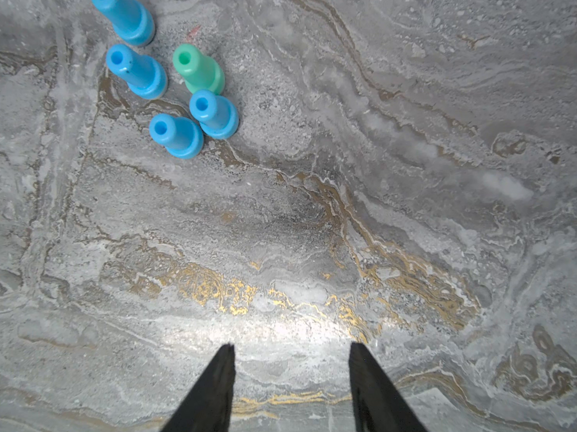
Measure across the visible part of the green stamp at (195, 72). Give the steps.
Physical size ≈ 2.3 cm
Opposite edges: (184, 80), (214, 60)
Size in the image = sqrt((214 - 184)^2 + (80 - 60)^2) = 36 px
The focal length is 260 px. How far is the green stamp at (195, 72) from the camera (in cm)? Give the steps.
Depth = focal length * physical size / size in the image = 260 * 2.3 / 36 = 16.6 cm
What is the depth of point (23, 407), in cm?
21.3
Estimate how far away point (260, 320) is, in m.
0.195
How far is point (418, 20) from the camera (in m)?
0.178
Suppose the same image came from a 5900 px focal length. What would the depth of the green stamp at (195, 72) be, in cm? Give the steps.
Depth = focal length * physical size / size in the image = 5900 * 2.3 / 36 = 376.9 cm
